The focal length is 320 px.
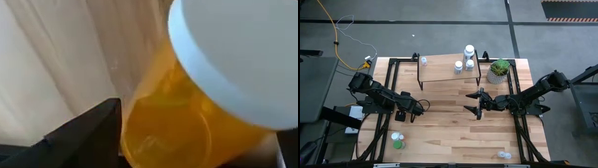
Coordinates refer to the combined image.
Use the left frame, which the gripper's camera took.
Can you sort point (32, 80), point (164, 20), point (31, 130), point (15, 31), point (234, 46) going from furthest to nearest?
point (31, 130), point (32, 80), point (15, 31), point (164, 20), point (234, 46)

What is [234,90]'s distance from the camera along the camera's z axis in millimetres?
69

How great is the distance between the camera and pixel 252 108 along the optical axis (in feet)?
0.227

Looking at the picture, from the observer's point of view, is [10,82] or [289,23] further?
[10,82]

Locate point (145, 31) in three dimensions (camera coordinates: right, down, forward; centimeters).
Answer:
(-0.1, -2.1, 12.9)

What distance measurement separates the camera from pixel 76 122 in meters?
0.086

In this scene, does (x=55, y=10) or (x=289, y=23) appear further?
(x=55, y=10)

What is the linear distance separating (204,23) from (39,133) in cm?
16.3

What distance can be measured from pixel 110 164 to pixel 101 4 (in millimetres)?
62

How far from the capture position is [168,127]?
0.335ft

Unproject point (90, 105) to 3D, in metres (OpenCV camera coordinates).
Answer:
(-0.031, 0.011, 0.177)

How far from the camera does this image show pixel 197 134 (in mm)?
99

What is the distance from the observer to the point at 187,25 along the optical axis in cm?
7.3

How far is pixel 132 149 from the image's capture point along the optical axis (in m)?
0.108

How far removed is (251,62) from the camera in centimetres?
7.2

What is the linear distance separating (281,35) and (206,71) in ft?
0.081

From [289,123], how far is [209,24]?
0.096 ft

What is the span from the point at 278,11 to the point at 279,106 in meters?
0.030

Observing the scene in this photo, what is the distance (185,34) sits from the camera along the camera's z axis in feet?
0.240

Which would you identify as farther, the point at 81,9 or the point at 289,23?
the point at 81,9

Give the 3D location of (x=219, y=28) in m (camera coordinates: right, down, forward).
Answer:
(0.017, -0.013, 0.075)

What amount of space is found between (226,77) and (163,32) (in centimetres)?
6.1

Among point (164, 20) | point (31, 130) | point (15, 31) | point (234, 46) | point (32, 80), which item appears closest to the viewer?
point (234, 46)
